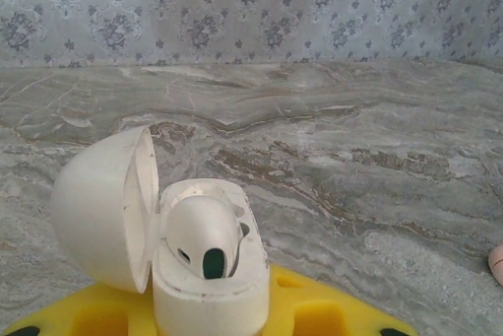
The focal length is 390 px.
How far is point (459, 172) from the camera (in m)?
0.433
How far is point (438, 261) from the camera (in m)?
0.336
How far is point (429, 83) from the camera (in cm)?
58.3
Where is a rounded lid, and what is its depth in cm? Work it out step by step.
Pixel: (104, 197)
Edges: (51, 199), (155, 210)
Apparent span = √((155 - 51)² + (210 - 199)²) = 105 px
Real span ≈ 1.9 cm
Distance from the camera = focal length · real span / apparent span = 390 · 1.9 / 105 = 7.1 cm
